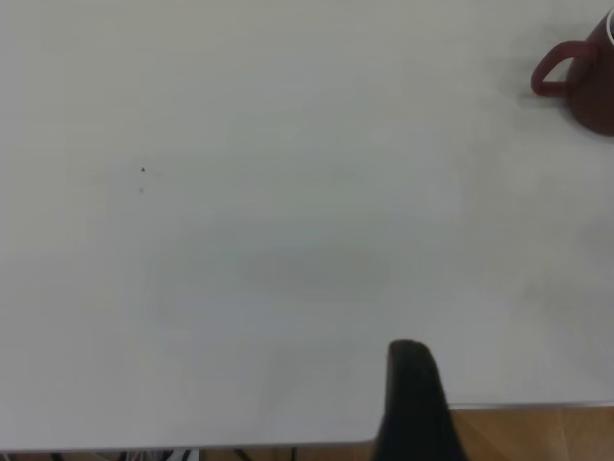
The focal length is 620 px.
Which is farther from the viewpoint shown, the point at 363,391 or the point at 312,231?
the point at 312,231

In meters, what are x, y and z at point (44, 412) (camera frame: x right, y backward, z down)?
(-0.194, -0.466, 0.135)

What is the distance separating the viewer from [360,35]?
0.622 meters

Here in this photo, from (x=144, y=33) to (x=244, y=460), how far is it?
93.2 centimetres

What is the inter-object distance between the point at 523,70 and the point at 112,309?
431 millimetres

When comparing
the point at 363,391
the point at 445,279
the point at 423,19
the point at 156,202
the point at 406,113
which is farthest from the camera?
the point at 423,19

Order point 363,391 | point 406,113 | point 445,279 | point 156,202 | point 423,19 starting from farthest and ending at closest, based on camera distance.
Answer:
point 423,19, point 406,113, point 156,202, point 445,279, point 363,391

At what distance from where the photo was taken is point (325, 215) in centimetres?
53.4

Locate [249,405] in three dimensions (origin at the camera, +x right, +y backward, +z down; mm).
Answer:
(-43, -465, 131)

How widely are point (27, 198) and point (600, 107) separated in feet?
1.633

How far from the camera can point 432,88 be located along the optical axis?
0.592 m

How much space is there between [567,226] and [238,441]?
318 millimetres

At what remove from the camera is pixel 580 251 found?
516mm

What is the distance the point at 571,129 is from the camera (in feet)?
1.867

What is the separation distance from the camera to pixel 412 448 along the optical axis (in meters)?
0.087

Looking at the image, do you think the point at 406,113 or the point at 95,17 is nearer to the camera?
the point at 406,113

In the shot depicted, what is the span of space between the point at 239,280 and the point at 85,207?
15.2 cm

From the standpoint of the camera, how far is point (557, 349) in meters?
0.480

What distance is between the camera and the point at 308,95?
59.1cm

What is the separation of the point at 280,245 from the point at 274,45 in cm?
21.6

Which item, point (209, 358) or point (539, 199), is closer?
point (209, 358)

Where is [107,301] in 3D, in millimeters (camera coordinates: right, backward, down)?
(-160, -503, 57)

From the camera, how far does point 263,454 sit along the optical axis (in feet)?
4.208
